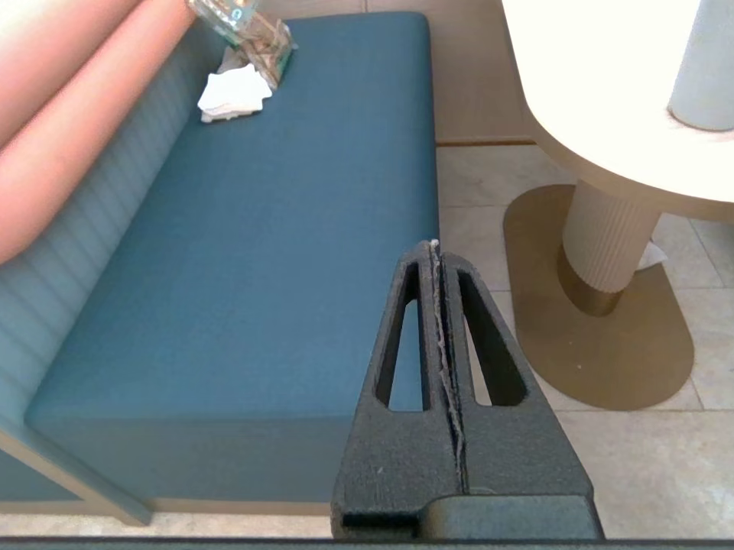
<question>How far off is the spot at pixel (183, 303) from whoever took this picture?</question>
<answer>About 26.3in.</answer>
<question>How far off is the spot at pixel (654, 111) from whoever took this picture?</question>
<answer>About 16.2in.</answer>
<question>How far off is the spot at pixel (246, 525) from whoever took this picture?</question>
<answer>About 34.6in.</answer>
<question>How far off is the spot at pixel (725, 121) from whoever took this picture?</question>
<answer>About 15.1in.</answer>
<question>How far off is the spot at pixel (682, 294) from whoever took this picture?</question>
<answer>About 45.8in.</answer>
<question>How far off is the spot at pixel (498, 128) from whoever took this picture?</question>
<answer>About 62.8in.</answer>
